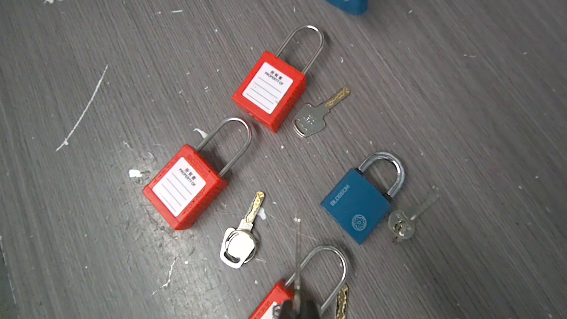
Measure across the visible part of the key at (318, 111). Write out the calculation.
Physical size ≈ 5.1 cm
Endpoints: (297, 133), (343, 87)
Size in pixels = √((343 − 297)² + (133 − 87)²) = 65 px
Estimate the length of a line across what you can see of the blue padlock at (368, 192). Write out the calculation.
Physical size ≈ 3.7 cm
Endpoints: (347, 173), (389, 210)
Size in pixels = √((389 − 347)² + (210 − 173)²) = 56 px
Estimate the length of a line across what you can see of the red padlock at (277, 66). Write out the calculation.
Physical size ≈ 4.1 cm
Endpoints: (261, 55), (306, 87)
Size in pixels = √((306 − 261)² + (87 − 55)²) = 55 px
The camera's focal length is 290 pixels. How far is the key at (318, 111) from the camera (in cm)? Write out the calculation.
Distance from the camera = focal length × physical size / size in pixels = 290 × 5.1 / 65 = 22.8 cm
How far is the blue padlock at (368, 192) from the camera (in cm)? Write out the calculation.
Distance from the camera = focal length × physical size / size in pixels = 290 × 3.7 / 56 = 19.2 cm
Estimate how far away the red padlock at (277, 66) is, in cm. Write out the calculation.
Distance from the camera = focal length × physical size / size in pixels = 290 × 4.1 / 55 = 21.6 cm
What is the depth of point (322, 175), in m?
0.221
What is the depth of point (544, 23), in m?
0.234
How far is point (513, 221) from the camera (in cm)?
20.3
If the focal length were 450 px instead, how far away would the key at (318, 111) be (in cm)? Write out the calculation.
Distance from the camera = focal length × physical size / size in pixels = 450 × 5.1 / 65 = 35.3 cm
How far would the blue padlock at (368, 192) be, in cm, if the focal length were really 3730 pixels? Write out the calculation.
Distance from the camera = focal length × physical size / size in pixels = 3730 × 3.7 / 56 = 246.4 cm
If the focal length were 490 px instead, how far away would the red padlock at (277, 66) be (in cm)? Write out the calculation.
Distance from the camera = focal length × physical size / size in pixels = 490 × 4.1 / 55 = 36.5 cm
